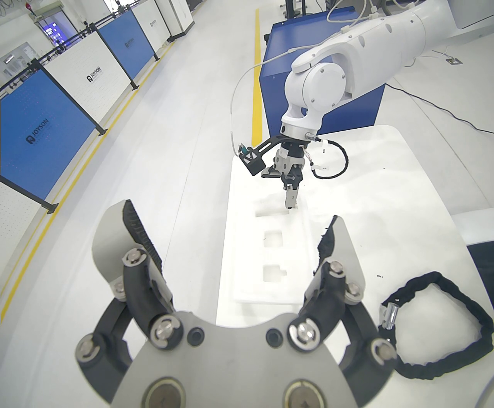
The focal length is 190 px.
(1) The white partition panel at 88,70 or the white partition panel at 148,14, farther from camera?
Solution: That would be the white partition panel at 148,14.
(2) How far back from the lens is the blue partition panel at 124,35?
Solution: Roughly 135.6 in.
